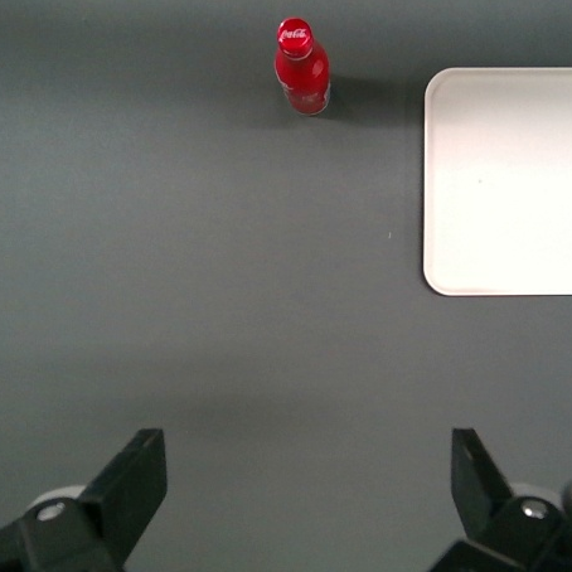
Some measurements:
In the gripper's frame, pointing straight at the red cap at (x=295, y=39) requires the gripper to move up.
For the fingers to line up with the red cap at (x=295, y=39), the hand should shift 2 cm left.
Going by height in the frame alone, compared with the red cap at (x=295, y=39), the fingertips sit lower.
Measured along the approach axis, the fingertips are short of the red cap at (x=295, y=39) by 27 cm.
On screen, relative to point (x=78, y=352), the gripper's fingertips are lower.
